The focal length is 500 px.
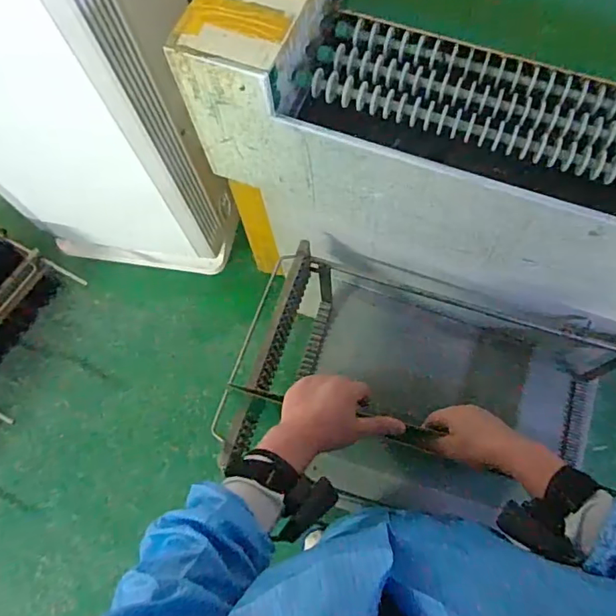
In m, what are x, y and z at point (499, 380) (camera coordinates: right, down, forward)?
(0.433, 0.164, 1.091)

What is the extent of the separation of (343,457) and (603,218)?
2.220 feet

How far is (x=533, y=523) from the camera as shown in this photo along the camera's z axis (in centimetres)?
49.9

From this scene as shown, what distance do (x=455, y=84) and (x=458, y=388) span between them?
2.228 ft

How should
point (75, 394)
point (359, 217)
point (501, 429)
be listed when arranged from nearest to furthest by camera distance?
1. point (501, 429)
2. point (359, 217)
3. point (75, 394)

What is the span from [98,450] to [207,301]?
1.918 feet

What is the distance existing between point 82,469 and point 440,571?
143.9cm

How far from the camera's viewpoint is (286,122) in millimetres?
700

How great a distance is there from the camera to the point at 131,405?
1697 millimetres

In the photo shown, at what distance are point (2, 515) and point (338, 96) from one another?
63.54 inches

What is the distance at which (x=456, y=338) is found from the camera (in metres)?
1.136

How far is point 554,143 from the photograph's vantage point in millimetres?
671

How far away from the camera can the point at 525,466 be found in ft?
1.722

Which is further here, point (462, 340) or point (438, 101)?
point (462, 340)

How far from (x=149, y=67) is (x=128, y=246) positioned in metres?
0.874

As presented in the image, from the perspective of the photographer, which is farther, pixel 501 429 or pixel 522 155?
pixel 522 155

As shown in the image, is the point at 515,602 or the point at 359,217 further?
the point at 359,217

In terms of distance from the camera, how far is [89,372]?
1.738 metres

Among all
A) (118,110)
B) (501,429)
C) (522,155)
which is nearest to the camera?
(501,429)

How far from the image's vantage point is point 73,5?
84.3cm

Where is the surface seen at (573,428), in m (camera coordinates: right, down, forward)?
(0.573, 0.261, 1.026)

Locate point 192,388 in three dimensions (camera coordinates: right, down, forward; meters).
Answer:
(-0.379, 0.267, 1.695)

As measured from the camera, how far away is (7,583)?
1542 millimetres
